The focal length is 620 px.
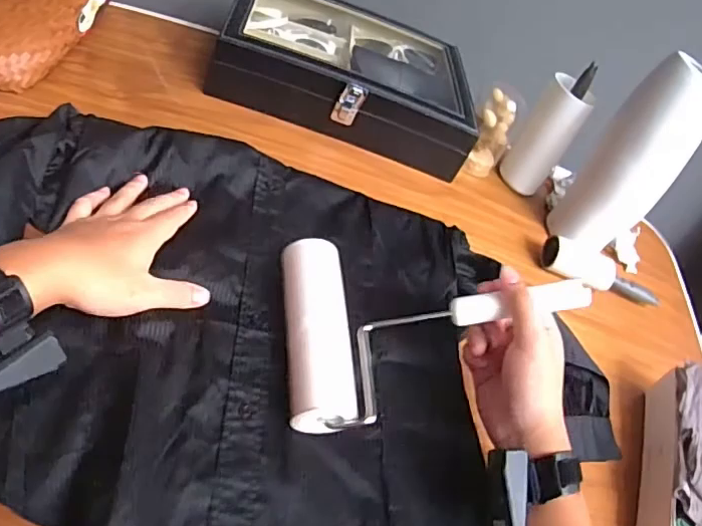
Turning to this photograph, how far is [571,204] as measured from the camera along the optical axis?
773mm

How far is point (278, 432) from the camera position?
464 millimetres

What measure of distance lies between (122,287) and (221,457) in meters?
0.15

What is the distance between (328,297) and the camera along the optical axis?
0.51 meters

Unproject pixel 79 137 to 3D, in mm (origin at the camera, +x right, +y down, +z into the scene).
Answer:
(-252, -122, 537)

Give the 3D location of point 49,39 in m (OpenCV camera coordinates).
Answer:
(-0.315, -0.253, 0.588)

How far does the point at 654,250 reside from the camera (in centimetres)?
92.6

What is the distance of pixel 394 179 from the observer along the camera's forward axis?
2.352ft

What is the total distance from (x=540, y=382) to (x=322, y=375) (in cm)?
17.4

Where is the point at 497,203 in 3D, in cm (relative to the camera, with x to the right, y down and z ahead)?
(19.8, -7.7, 80.5)

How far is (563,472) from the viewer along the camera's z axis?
43.9 cm

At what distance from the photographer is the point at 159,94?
66.1 cm

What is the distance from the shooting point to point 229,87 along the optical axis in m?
0.70

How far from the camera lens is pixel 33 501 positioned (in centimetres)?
34.3

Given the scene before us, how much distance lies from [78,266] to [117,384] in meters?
0.09
